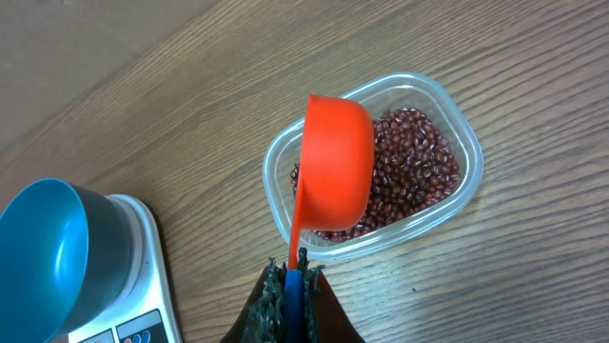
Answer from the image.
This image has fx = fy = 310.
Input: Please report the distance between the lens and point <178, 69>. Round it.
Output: 44 cm
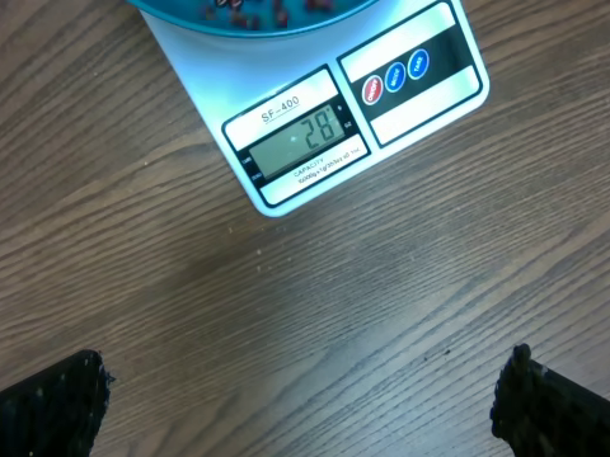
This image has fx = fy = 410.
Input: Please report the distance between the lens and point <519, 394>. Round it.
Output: 9 cm
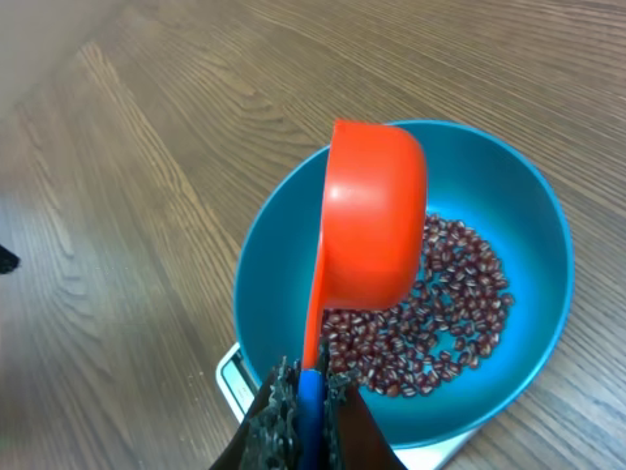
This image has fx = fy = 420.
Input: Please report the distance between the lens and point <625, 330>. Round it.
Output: 24 cm
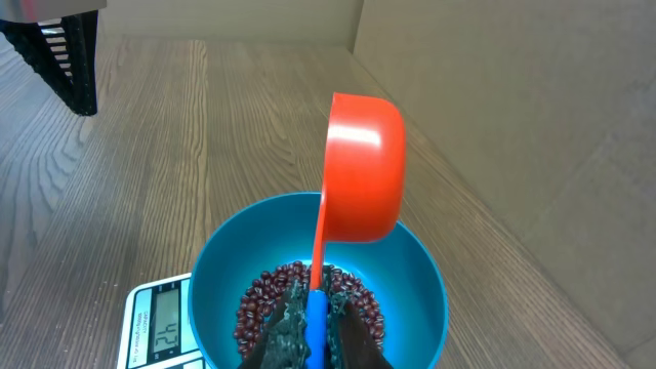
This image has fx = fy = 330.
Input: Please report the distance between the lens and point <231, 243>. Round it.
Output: 25 cm
